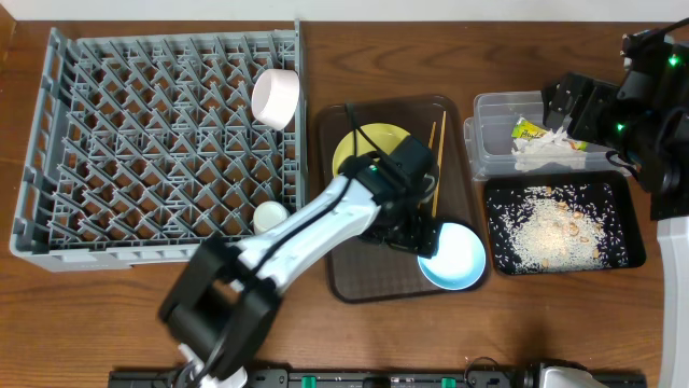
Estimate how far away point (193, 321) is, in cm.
46.9
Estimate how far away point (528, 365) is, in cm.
73.0
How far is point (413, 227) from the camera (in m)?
0.73
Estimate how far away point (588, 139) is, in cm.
57.0
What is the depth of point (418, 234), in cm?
72.5
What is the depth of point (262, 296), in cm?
43.7
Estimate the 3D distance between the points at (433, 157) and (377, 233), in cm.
15.8
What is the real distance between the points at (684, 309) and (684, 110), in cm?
17.8
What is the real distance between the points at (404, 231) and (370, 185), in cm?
16.5
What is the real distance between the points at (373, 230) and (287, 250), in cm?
30.0
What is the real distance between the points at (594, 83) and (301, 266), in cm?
38.0
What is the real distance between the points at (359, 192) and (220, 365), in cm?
23.5
